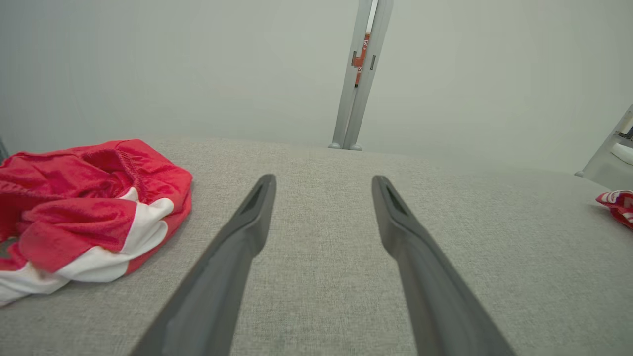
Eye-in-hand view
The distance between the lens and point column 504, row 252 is 0.25 m.
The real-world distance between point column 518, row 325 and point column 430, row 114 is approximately 0.64 m.
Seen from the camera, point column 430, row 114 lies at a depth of 0.73 m.
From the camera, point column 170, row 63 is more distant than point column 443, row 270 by 0.53 m.
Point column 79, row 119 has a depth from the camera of 0.64 m.
